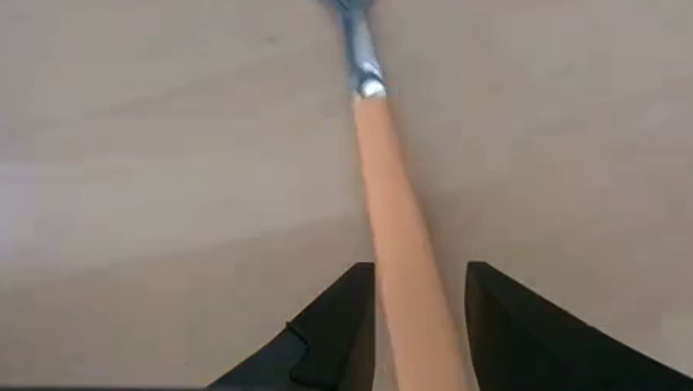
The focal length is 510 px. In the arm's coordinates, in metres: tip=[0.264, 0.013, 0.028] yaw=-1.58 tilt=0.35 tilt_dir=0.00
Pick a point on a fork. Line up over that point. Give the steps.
Fork: pixel (384, 209)
Spot straight below the gripper: (399, 261)
Offset right in the image: about -0.004 m
Offset up in the image: about 0.016 m
Image right, in the arm's axes = (cos(yaw), sin(yaw)) = (cos(-1.58), sin(-1.58)) = (-0.009, -1.000)
Image up, in the arm's axes = (-sin(yaw), cos(yaw)) = (1.000, -0.009)
Move = offset right * image right + offset up * image up = -0.004 * (-0.009, -1.000) + 0.016 * (1.000, -0.009) = (0.016, 0.004) m
New position = tip + move = (0.264, 0.013) + (0.016, 0.004) = (0.280, 0.017) m
Length of the move = sqrt(0.016^2 + 0.004^2) = 0.016 m
Lined up to begin with (within 0.02 m)? 0.016 < 0.02, so yes
